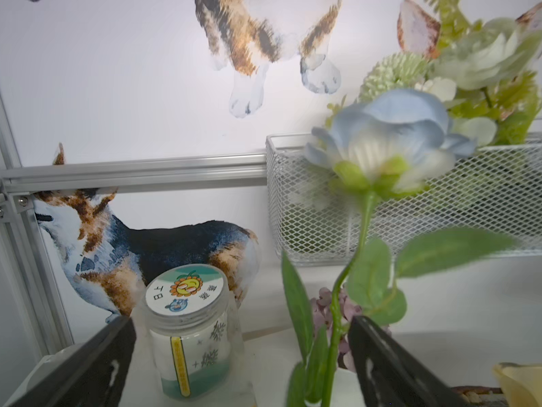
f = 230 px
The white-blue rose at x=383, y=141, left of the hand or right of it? Right.
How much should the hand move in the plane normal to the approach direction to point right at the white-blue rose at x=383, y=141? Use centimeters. 8 cm right, 6 cm up.
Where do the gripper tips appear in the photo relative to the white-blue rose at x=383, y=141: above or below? Below.
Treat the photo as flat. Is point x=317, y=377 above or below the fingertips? Below.
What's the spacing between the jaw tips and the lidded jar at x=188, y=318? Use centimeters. Approximately 11 cm.
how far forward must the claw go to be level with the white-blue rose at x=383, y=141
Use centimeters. Approximately 7 cm.
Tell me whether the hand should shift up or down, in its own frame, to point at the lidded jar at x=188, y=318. Down.
